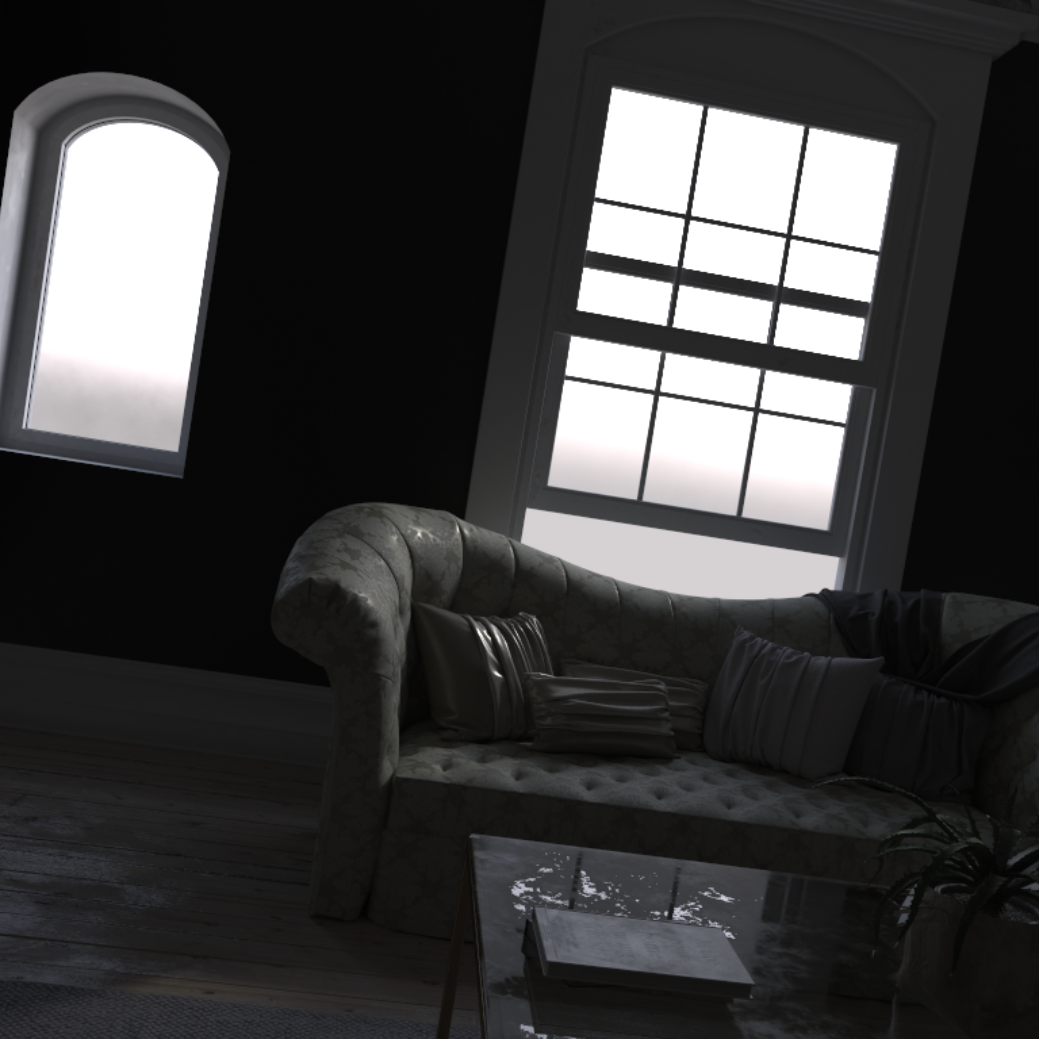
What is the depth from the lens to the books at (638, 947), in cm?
181.3
